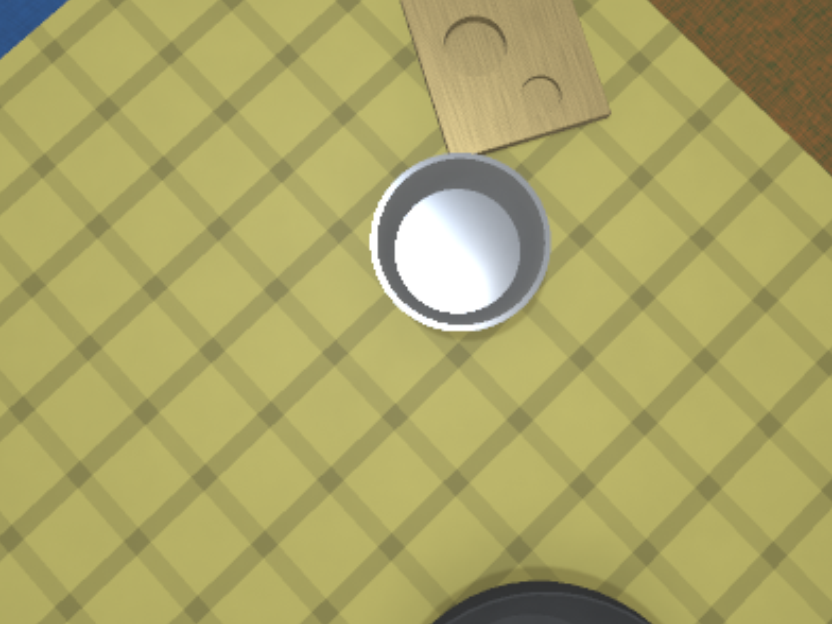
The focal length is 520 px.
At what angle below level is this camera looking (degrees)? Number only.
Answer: 88
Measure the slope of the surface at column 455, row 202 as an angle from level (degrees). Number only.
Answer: 0
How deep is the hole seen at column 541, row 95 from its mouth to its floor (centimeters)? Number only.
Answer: 0.4
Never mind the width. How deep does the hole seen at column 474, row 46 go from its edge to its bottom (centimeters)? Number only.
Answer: 0.7
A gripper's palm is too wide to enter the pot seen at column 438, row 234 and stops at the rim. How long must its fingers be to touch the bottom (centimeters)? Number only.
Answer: 4.4
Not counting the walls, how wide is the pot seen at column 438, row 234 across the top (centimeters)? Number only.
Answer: 9.6
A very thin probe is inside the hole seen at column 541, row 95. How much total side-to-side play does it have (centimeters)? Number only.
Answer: 2.7
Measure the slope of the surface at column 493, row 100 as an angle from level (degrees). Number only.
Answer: 0
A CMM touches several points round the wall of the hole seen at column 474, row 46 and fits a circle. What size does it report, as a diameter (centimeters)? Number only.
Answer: 4.2
